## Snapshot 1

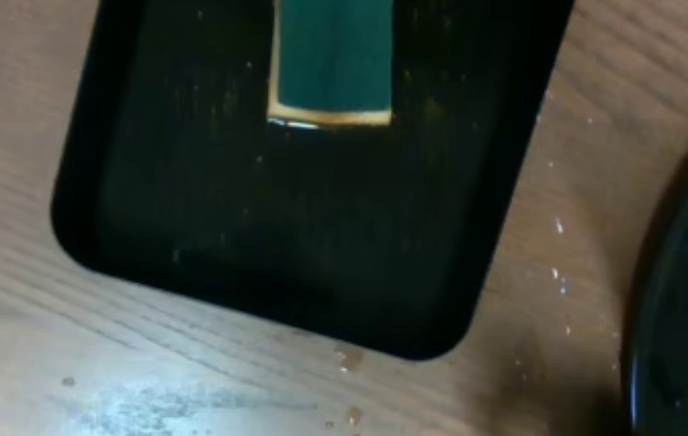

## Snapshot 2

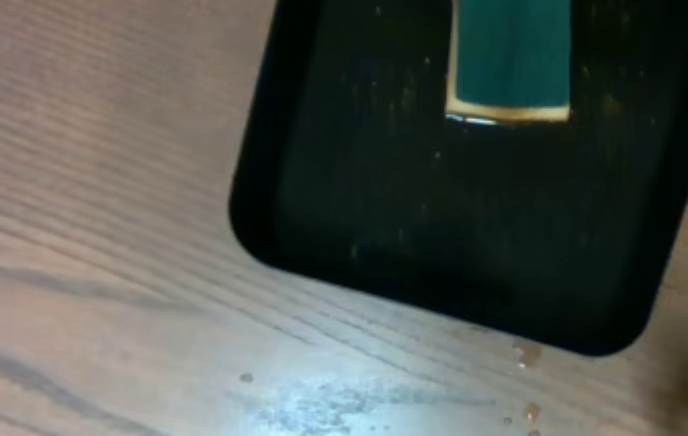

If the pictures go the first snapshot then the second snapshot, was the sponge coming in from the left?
Yes.

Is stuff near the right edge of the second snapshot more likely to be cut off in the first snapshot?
No.

